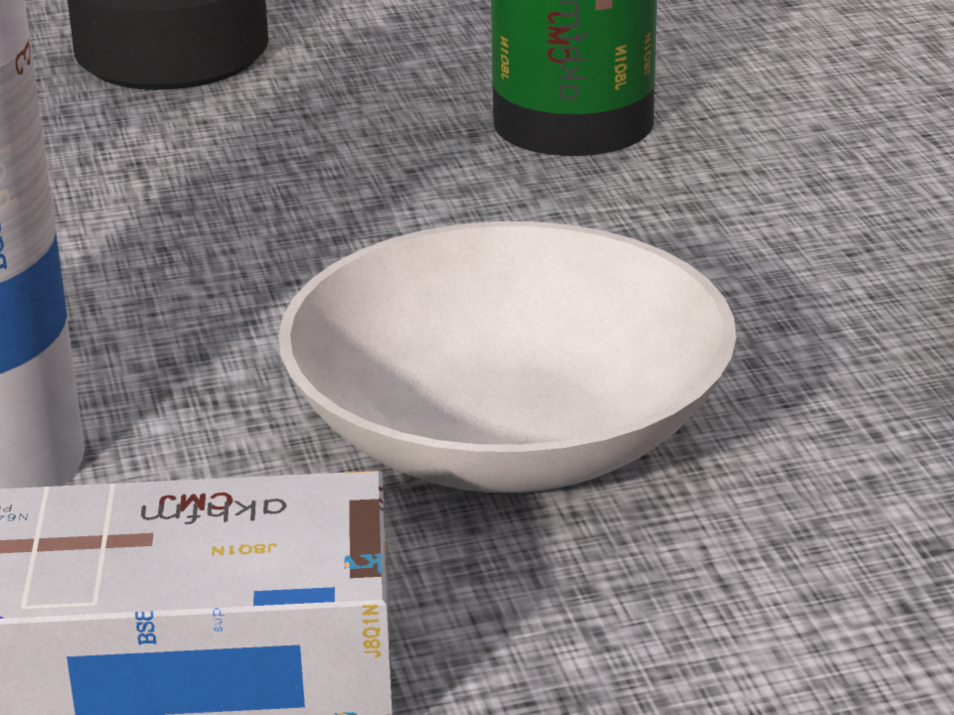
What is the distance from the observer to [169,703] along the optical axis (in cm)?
46.0

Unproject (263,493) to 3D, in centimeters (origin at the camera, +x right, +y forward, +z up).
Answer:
(-4.7, 48.4, -3.0)

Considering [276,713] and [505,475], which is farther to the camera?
[505,475]

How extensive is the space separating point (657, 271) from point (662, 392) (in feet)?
0.12

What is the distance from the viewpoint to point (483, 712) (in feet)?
1.56

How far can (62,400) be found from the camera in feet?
1.79

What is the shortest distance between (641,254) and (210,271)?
13.7cm

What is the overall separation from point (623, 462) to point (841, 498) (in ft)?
0.19

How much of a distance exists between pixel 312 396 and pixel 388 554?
0.138 ft

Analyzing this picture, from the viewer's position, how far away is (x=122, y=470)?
1.840 feet

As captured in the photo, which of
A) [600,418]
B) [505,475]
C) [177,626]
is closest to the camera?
[177,626]

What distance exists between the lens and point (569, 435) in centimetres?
56.3

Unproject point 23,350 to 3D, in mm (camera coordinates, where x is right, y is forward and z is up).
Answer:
(-109, 528, 2)

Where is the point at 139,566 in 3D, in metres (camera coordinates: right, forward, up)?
(-0.071, 0.462, -0.044)

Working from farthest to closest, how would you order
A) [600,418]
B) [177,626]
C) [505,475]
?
1. [600,418]
2. [505,475]
3. [177,626]

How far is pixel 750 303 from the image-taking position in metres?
0.63

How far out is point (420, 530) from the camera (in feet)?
1.76

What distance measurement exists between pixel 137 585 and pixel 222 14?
34.1cm

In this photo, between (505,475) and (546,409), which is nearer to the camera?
(505,475)

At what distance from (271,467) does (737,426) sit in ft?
0.40

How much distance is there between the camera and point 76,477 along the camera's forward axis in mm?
559

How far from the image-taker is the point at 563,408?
1.884 ft

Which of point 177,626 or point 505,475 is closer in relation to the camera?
point 177,626
